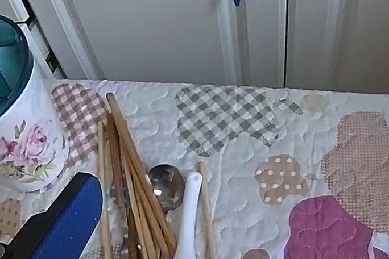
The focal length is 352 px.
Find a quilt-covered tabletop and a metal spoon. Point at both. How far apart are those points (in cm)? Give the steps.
Quilt-covered tabletop: at (353, 124), depth ≈ 34.1 cm
Metal spoon: at (165, 184), depth ≈ 29.2 cm
Gap across the image ≈ 18.5 cm
Depth gap = 34.1 - 29.2 = 4.9 cm
Distance = sqrt(gap across the image^2 + depth gap^2) = sqrt(18.5^2 + 4.9^2) = 19.1 cm
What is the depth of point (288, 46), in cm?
56.3
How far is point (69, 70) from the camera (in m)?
0.65
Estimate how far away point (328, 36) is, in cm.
53.9
